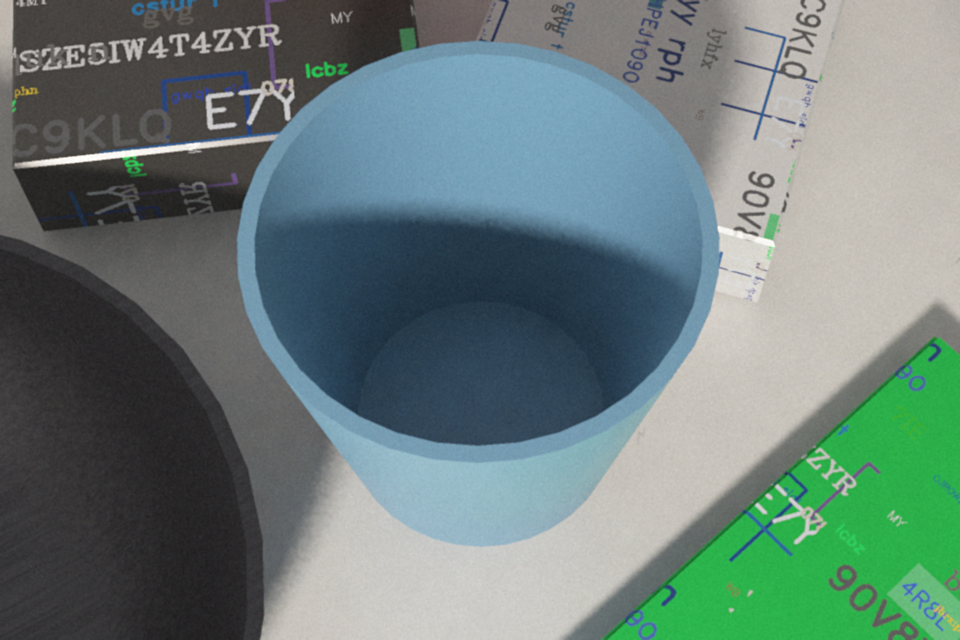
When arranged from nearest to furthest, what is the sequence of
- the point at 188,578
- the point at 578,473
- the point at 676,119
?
the point at 578,473 → the point at 188,578 → the point at 676,119

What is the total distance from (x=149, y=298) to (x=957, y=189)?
18.8cm

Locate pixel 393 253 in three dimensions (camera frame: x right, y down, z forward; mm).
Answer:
(-18, -14, 340)

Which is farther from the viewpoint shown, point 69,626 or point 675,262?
point 69,626

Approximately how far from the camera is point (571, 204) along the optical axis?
0.33m

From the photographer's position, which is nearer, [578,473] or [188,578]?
[578,473]

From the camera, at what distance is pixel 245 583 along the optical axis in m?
0.29

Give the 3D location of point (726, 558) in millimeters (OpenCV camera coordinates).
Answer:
(50, 48, 330)

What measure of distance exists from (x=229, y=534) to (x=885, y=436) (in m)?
0.14

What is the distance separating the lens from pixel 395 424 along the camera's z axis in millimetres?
350

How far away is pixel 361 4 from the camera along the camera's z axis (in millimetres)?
370

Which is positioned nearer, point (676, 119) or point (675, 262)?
point (675, 262)

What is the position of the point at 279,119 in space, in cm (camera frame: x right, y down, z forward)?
(-4.4, -4.4, 35.6)

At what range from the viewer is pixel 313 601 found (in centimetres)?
33.6

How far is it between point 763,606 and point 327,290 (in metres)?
0.11

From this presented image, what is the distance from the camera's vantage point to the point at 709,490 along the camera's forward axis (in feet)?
1.14

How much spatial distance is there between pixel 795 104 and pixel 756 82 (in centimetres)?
1.0

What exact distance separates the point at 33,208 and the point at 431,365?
0.10 m

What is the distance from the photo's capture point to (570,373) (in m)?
0.35

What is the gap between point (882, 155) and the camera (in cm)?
38.4

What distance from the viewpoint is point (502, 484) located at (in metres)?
0.28

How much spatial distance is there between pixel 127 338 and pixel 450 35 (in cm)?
12.6

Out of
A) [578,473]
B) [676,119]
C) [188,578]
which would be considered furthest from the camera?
[676,119]
